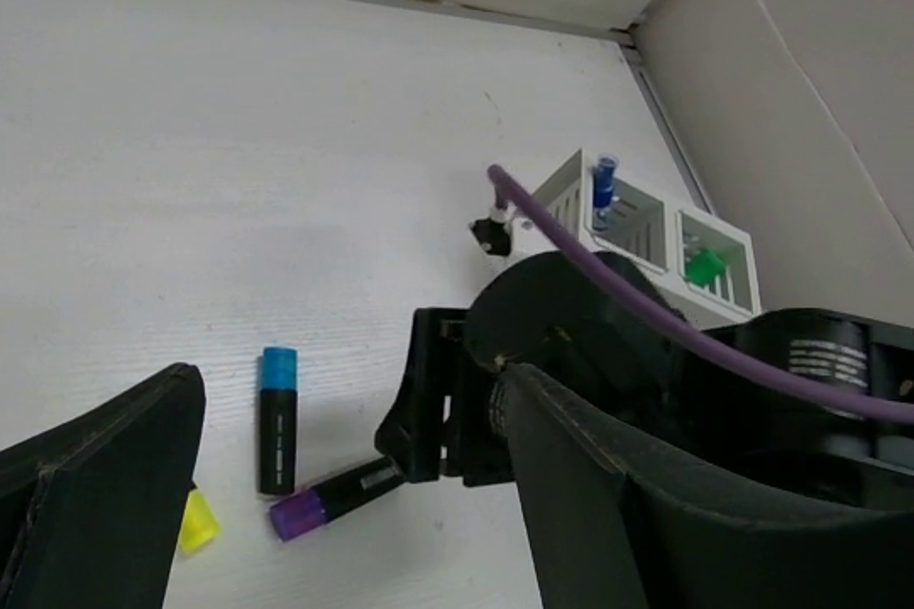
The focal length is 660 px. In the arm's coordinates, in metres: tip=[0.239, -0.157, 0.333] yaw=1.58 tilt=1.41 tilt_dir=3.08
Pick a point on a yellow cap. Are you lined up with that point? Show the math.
Yellow cap: at (200, 526)
Where the gripper would land if lowered straight down: (165, 562)
Error right in the image ≈ 0.017 m
Error up in the image ≈ 0.020 m
Image right, in the arm's axes = (cos(yaw), sin(yaw)) = (cos(1.58), sin(1.58)) = (-0.009, 1.000)
Image up, in the arm's axes = (-sin(yaw), cos(yaw)) = (-1.000, -0.009)
Move = error right × image right + error up × image up = 0.017 × (-0.009, 1.000) + 0.020 × (-1.000, -0.009) = (-0.020, 0.017) m
Target = tip + move = (0.239, -0.157) + (-0.020, 0.017) = (0.219, -0.140) m
Distance to move = √((-0.020)² + 0.017²) = 0.026 m
Lined up (within 0.02 m)? 0.026 ≥ 0.02, so no
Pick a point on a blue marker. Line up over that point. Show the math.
Blue marker: at (280, 361)
Where the gripper would land if lowered straight down: (165, 562)
Error right in the image ≈ 0.059 m
Error up in the image ≈ 0.137 m
Image right, in the arm's axes = (cos(yaw), sin(yaw)) = (cos(1.58), sin(1.58)) = (-0.009, 1.000)
Image up, in the arm's axes = (-sin(yaw), cos(yaw)) = (-1.000, -0.009)
Move = error right × image right + error up × image up = 0.059 × (-0.009, 1.000) + 0.137 × (-1.000, -0.009) = (-0.138, 0.058) m
Target = tip + move = (0.239, -0.157) + (-0.138, 0.058) = (0.101, -0.099) m
Distance to move = √((-0.138)² + 0.058²) = 0.150 m
Already lined up (within 0.02 m)? 0.150 ≥ 0.02, so no
